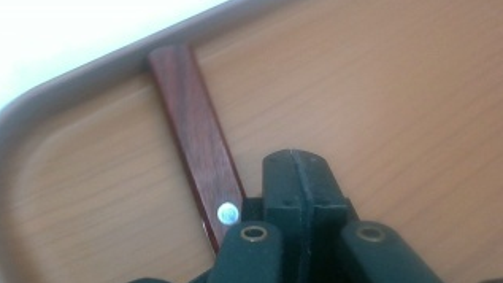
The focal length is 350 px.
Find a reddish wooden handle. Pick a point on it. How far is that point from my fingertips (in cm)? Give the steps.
Where the fingertips would meet: at (286, 181), depth ≈ 11.2 cm
Reddish wooden handle: at (216, 186), depth ≈ 9.8 cm
Forward = object depth − fingertip depth = 9.8 − 11.2 = -1.4 cm
Right of the fingertips ≈ -2.1 cm
Down from the fingertips ≈ 0.1 cm
Straight-line distance = √(forward² + right² + down²) = √((-1.4)² + (-2.1)² + 0.1²) = 2.5 cm
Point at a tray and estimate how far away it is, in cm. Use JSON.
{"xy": [418, 81], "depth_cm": 14.3}
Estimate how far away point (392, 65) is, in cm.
14.4
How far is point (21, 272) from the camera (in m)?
0.098
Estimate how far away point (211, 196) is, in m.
0.098
